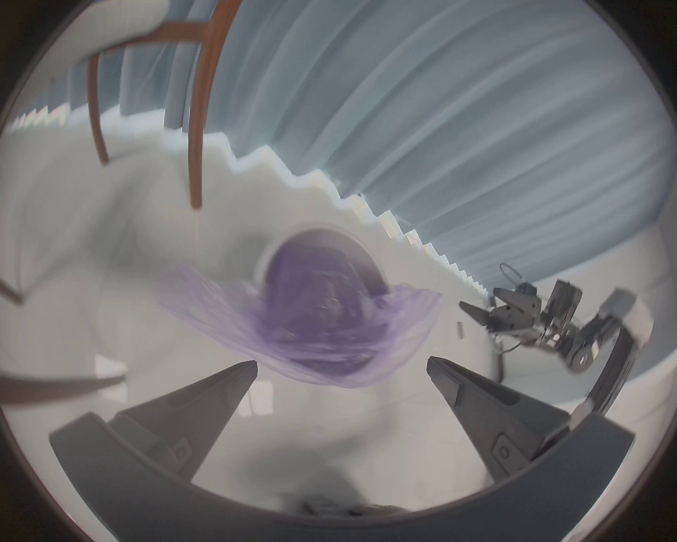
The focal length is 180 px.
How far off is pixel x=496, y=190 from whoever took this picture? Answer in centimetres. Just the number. 58.8
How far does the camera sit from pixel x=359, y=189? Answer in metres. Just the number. 0.623
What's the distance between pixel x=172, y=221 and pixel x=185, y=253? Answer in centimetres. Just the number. 8.9
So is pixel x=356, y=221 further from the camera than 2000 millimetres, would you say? no
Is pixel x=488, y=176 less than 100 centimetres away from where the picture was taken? yes
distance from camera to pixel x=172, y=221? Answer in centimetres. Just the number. 32.6
